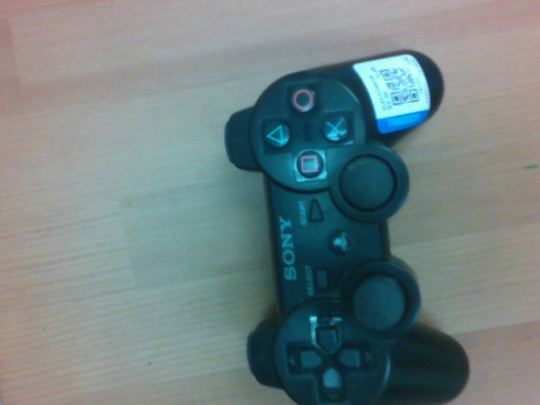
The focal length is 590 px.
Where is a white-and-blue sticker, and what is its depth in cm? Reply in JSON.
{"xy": [399, 92], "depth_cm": 23.7}
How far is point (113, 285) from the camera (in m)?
0.273
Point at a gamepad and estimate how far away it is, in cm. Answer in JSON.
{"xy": [341, 244], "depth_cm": 23.2}
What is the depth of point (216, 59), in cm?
26.9
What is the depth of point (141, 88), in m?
0.270
